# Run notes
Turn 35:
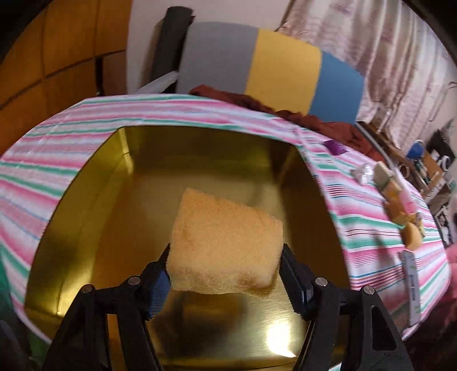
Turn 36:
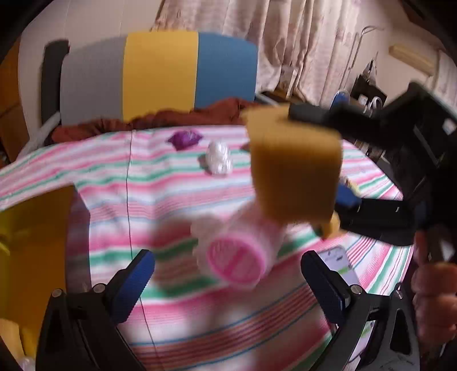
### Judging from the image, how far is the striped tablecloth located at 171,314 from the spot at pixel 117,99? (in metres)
Approximately 0.913 meters.

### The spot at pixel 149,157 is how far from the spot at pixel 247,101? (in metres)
Around 0.511 meters, point to point.

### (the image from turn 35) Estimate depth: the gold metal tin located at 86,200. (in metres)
Estimated at 0.162 meters.

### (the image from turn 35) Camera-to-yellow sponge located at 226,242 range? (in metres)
It's 0.095 meters away.

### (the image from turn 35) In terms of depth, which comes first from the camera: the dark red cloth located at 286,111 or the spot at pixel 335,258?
The spot at pixel 335,258 is closest.

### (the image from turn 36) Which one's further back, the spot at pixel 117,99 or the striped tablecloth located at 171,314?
Farther: the spot at pixel 117,99

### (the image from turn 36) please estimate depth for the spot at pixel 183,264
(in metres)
It's roughly 0.176 meters from the lens.

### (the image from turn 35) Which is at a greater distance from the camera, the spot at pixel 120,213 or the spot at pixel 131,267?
The spot at pixel 120,213 lies farther out.

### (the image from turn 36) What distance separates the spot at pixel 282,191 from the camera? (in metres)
It's about 0.071 meters away.

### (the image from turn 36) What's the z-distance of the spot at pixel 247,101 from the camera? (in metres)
The camera is 0.627 meters from the spot at pixel 247,101.

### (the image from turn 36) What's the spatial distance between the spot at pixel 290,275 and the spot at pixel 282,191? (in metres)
0.156 meters or so.

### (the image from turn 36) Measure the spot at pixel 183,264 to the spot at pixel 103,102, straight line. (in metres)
Approximately 0.886 meters.

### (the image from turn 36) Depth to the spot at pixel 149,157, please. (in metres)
I'd say 0.298 meters.

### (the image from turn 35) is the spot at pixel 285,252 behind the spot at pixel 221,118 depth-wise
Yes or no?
No.

